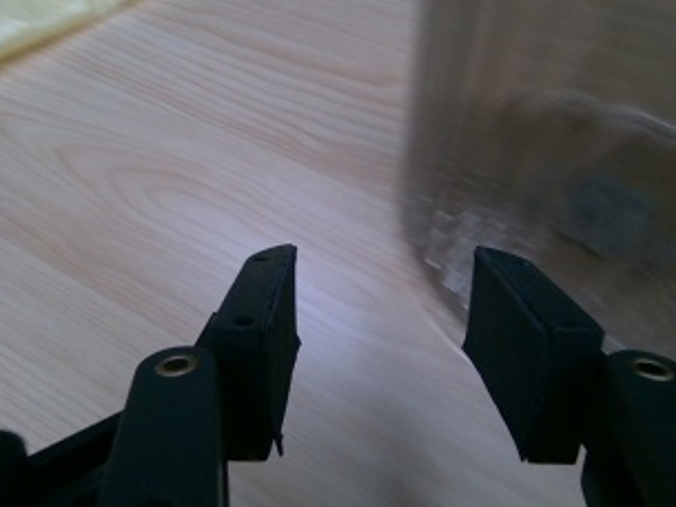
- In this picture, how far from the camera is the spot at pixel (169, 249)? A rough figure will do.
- 18 cm.
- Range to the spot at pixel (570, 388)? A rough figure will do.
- It's 7 cm away.
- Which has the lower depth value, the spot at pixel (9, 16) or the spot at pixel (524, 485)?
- The spot at pixel (524, 485), I think.
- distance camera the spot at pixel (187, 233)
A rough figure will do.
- 18 cm, roughly.
